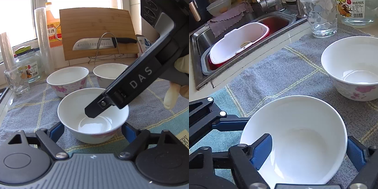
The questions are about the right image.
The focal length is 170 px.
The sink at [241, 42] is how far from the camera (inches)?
It's roughly 23.2 in from the lens.
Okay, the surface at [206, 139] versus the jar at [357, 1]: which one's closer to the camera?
The surface at [206, 139] is closer to the camera.
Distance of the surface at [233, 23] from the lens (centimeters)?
It's roughly 89.6 cm from the lens.
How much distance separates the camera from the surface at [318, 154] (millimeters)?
Close to 153 mm.
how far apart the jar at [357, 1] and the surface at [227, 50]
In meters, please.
Roughly 0.445 m.
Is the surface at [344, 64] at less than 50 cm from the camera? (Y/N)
Y.
